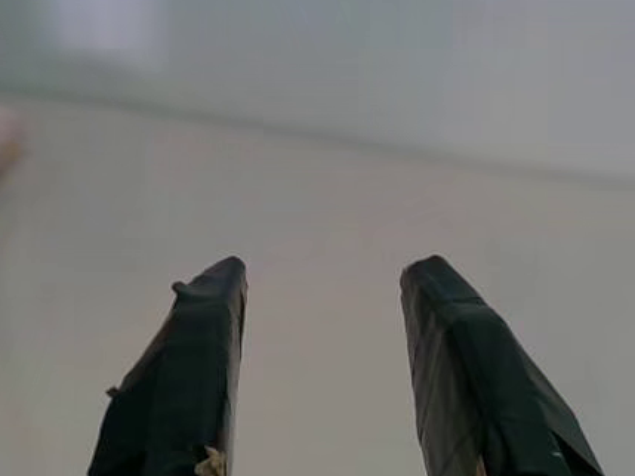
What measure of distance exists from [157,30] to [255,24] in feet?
0.503

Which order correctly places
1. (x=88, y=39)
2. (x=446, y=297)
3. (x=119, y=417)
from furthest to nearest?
(x=88, y=39) → (x=446, y=297) → (x=119, y=417)

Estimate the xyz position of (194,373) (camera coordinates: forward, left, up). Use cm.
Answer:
(7.0, 1.4, -1.6)

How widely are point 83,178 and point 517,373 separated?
78.5 cm

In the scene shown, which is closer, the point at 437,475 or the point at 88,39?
the point at 437,475

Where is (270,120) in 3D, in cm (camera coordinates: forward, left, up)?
(93.1, 7.5, 18.5)

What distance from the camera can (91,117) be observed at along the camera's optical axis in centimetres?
90.3

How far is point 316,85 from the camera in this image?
2.916 feet

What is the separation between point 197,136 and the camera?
0.878 metres

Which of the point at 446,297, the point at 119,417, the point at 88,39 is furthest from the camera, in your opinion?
the point at 88,39

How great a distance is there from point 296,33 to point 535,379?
838 mm

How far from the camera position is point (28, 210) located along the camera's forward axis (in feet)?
2.371

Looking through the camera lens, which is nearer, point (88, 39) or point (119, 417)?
point (119, 417)

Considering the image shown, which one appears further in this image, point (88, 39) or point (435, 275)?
point (88, 39)

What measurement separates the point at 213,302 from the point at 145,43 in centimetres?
89.9

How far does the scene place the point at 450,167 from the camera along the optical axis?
0.865 metres

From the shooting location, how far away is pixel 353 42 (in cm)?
84.7

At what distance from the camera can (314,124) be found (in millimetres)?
923

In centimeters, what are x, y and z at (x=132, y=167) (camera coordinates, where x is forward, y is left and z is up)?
(80.2, 25.4, 9.7)

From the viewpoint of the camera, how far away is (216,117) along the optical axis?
933mm

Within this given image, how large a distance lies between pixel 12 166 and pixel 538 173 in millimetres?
732

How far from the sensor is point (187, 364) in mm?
72

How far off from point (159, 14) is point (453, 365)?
2.941 ft
